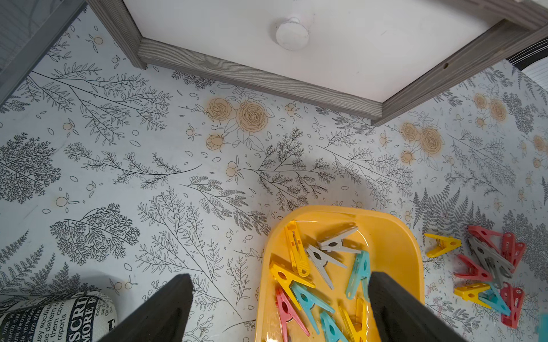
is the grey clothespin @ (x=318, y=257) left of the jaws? no
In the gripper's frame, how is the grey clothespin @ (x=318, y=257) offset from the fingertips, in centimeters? right 5.1 centimetres; down 10.7 centimetres; forward 10.6 centimetres
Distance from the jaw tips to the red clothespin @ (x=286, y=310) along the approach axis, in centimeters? 6.4 centimetres
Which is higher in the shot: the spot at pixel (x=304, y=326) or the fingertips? the fingertips
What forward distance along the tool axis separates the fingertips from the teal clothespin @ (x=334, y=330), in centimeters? 5.7 centimetres
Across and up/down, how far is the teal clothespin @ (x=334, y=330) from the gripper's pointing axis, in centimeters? right 6.4 centimetres; down 16.3 centimetres
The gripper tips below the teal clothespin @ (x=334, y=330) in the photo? no
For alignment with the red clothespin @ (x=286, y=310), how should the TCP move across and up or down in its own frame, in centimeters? right 1.0 centimetres; down 13.7 centimetres
